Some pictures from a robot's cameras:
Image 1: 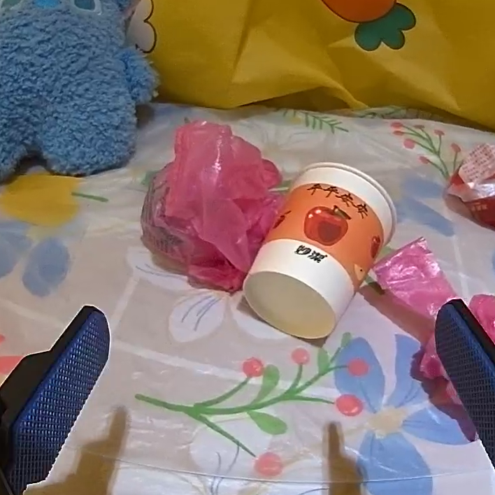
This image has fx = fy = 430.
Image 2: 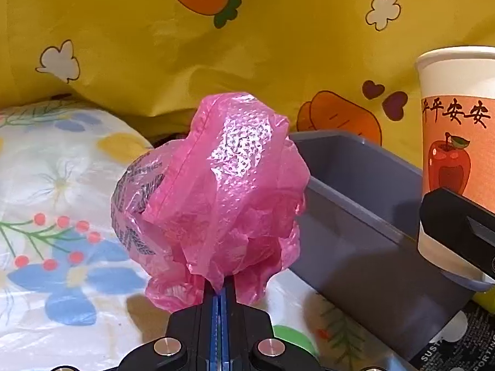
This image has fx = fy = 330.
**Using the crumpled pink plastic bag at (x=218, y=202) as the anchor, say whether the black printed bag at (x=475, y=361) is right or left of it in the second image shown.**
right

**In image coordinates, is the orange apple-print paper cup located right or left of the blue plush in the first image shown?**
right

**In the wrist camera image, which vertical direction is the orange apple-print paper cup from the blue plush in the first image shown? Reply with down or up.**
down

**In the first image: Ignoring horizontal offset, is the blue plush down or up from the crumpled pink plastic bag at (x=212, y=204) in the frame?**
up

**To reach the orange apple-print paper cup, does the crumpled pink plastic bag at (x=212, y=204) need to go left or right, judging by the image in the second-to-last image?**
right

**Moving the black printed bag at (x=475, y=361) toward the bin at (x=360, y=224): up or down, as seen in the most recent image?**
up

